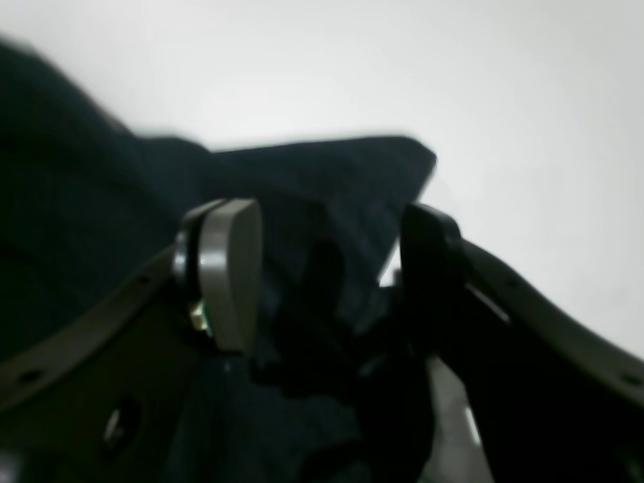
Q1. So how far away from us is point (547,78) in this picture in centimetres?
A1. 24.2 centimetres

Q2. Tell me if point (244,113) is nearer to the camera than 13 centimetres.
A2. No

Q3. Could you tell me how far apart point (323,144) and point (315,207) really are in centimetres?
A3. 4.8 centimetres

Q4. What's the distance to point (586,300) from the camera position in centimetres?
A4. 24.2 centimetres

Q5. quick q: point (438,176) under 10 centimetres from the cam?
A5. No

